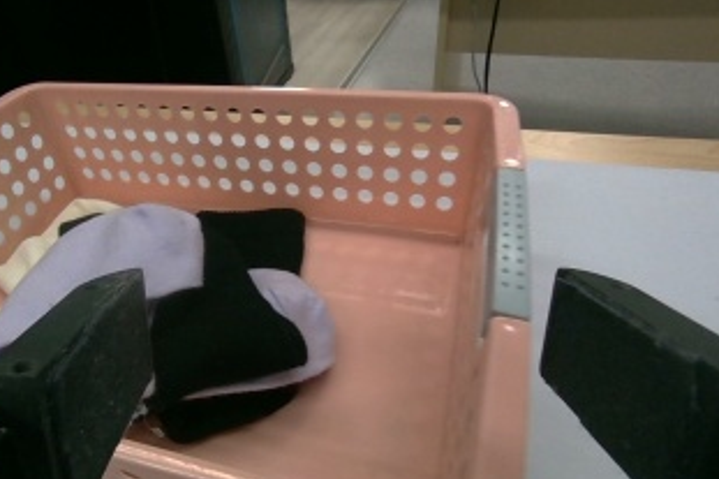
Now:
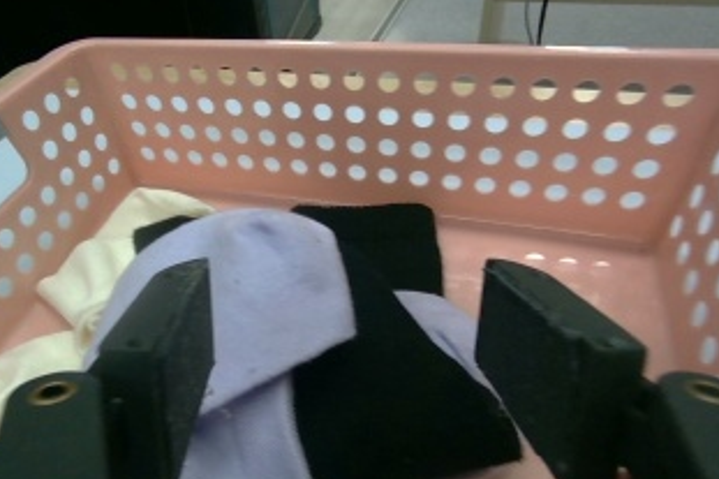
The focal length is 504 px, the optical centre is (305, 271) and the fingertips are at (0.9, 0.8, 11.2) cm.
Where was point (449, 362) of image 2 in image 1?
[262, 302]
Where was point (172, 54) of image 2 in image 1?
[102, 95]
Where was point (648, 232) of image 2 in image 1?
[458, 228]
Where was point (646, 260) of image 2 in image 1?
[457, 249]
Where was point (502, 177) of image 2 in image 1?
[351, 187]
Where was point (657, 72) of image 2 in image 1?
[436, 108]
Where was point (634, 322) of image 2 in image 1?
[438, 293]
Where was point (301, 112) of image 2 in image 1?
[200, 138]
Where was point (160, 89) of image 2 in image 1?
[95, 121]
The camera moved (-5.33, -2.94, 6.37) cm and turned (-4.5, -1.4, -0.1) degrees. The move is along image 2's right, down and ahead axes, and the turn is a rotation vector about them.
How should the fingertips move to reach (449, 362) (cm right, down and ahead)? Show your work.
Match in image 1: (262, 302)
Lens distortion: small
Corrected for the turn = (262, 302) rotated by (4.5, 1.4, 0.1) degrees = (274, 262)
Shift in x = 274 - 449 = -175 px
Pixels from centre = 274 - 305 = -31 px
Depth = (focal length × move right - pixels from centre × move ahead) / shift = (504 × (-5.33) - (-31) × 6.37) / (-175) = (-2686.32 - (-197.47)) / (-175) = -2488.85 / (-175) = 14.2 cm
Right of the camera = (x - centre x) × depth / focal length = (449 - 305) × 14.2 / 504 = 4.1 cm
Down from the camera = (y - centre y) × depth / focal length = (362 - 271) × 14.2 / 504 = 2.6 cm
From the fingertips = (right, down, depth) - fingertips = (4.1, 2.6, 14.2) - (0.9, 0.8, 11.2) = (3.2, 1.8, 3.0) cm
Would closing now pinch that exact spot? no
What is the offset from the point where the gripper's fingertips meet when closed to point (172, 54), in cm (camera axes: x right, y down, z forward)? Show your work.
Match in image 1: (102, 95)
Lens distortion: small
Corrected for the turn = (102, 95) rotated by (4.5, 1.4, 0.1) degrees = (110, 51)
Shift in x = 110 - 172 = -62 px
Pixels from centre = 110 - 305 = -195 px
Depth = (focal length × move right - pixels from centre × move ahead) / shift = (504 × (-5.33) - (-195) × 6.37) / (-62) = (-2686.32 - (-1242.15)) / (-62) = -1444.17 / (-62) = 23.3 cm
Right of the camera = (x - centre x) × depth / focal length = (172 - 305) × 23.3 / 504 = -6.1 cm
Down from the camera = (y - centre y) × depth / focal length = (54 - 271) × 23.3 / 504 = -10.0 cm
From the fingertips = (right, down, depth) - fingertips = (-6.1, -10.0, 23.3) - (0.9, 0.8, 11.2) = (-7.0, -10.8, 12.1) cm
Would closing now pinch that exact spot? no
